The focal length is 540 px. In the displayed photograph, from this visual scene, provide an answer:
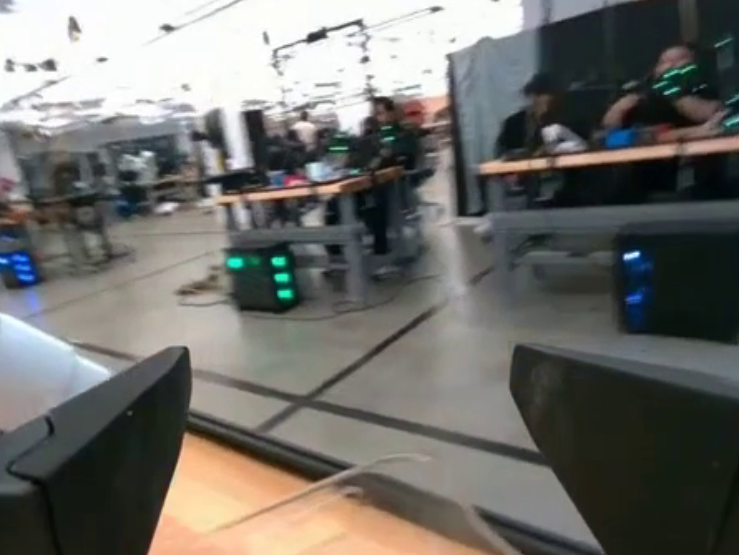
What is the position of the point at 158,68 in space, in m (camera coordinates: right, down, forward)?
(-1.992, -1.970, 4.890)

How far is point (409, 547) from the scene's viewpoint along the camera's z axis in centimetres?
40.3

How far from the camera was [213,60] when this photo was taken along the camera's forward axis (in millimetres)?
4776

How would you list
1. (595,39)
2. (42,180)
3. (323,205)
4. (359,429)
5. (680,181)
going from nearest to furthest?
(359,429)
(680,181)
(595,39)
(323,205)
(42,180)

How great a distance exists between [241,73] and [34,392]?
4.69 m

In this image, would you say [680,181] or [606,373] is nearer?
[606,373]

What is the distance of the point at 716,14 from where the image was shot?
2959 millimetres

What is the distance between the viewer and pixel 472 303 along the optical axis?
11.384ft

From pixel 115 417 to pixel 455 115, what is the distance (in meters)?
3.96

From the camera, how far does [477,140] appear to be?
12.462 ft

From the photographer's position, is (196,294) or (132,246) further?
(132,246)

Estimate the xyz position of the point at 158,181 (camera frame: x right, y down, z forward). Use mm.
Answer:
(-2005, -909, 4933)

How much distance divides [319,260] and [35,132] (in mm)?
2796

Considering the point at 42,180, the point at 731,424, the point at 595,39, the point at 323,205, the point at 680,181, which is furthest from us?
the point at 42,180

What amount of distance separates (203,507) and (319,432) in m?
1.80

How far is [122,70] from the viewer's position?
4.76 metres

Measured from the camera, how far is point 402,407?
7.672ft

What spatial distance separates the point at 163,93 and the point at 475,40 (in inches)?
116.09

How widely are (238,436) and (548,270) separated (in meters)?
3.57

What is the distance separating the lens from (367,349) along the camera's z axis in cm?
298.6

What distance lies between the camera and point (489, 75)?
11.914 feet

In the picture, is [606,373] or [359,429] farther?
[359,429]

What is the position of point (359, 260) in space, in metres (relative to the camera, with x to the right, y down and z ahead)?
(-0.078, -0.118, 3.661)
